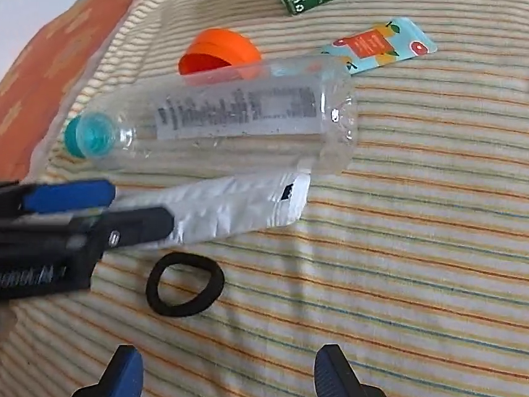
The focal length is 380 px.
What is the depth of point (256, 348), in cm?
15.7
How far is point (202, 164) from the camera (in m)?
0.210
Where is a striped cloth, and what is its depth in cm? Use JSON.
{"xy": [484, 246], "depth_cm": 12.7}
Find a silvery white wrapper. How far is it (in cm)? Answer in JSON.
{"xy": [230, 209], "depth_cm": 16.3}
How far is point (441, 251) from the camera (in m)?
0.135
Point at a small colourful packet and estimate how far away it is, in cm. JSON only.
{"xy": [379, 45], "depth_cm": 18.0}
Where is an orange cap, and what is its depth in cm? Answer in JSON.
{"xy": [218, 50], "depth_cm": 18.6}
